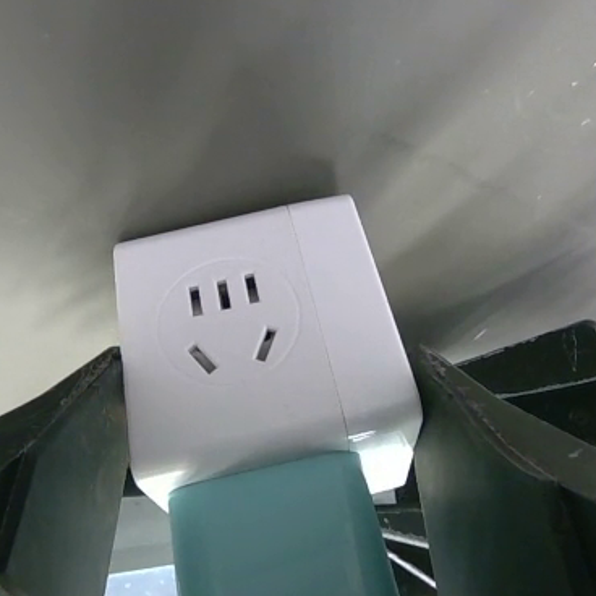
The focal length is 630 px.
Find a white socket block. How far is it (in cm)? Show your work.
Position in the image: (263, 350)
Edge pixels: (126, 365), (398, 341)
Apparent span = sqrt((398 - 126)^2 + (365 - 341)^2) = 273 px
Physical span: about 5.6 cm
Distance from the camera = focal length * physical span / apparent span = 630 * 5.6 / 273 = 12.9 cm
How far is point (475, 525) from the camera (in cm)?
9.6
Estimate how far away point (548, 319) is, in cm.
28.6
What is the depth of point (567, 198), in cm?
20.1
